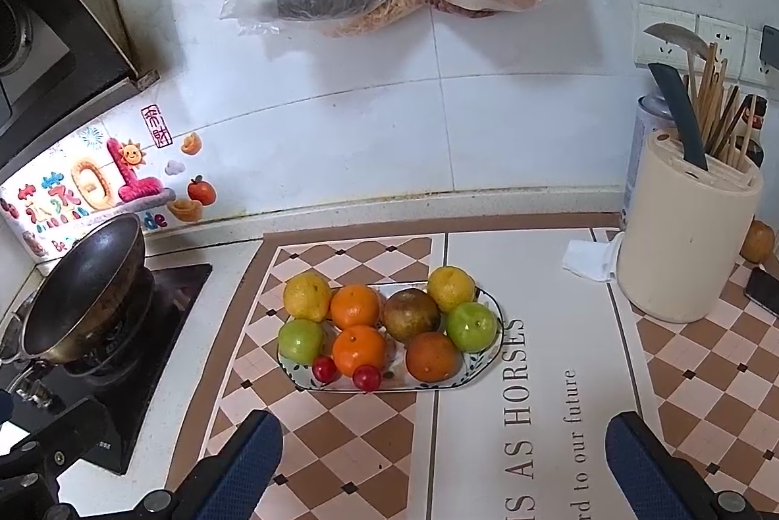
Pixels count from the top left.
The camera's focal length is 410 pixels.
Compared with the plate near (396, 376), the beige container near (692, 215) sits to the right in the photo.
Moving the green apple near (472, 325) over to the beige container near (692, 215) requires a horizontal shift in the frame to the right.
In this shot, the vertical image direction of the green apple with respect to the beige container near (692, 215) is down.
Sliding the beige container near (692, 215) over to the plate near (396, 376) would move it in the image in this vertical direction: down.
